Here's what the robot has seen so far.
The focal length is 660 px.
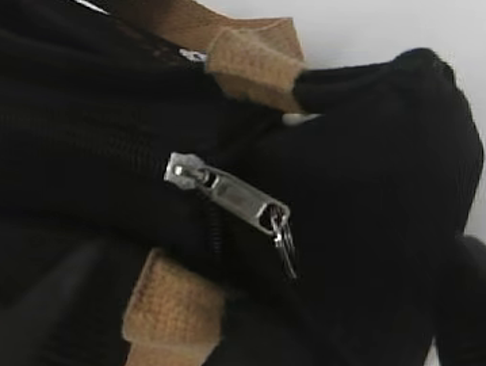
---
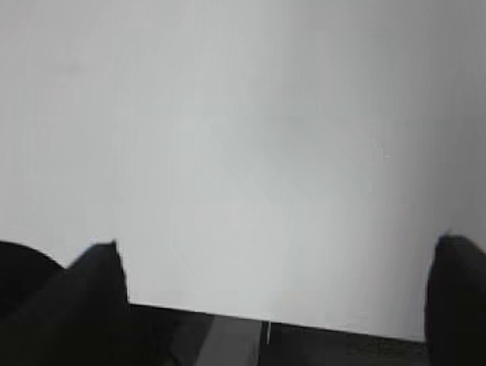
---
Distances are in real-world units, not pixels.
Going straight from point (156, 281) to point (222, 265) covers 0.037 metres.
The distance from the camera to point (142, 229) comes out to 0.355 metres.
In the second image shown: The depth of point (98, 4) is 0.335 metres.
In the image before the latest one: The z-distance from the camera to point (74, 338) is 0.100 metres.
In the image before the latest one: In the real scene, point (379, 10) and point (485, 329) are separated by 0.290 metres, point to point.
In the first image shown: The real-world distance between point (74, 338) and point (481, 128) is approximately 0.289 metres.
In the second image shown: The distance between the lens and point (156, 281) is 0.360 metres.
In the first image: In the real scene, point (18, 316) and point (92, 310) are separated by 0.015 metres, point to point.
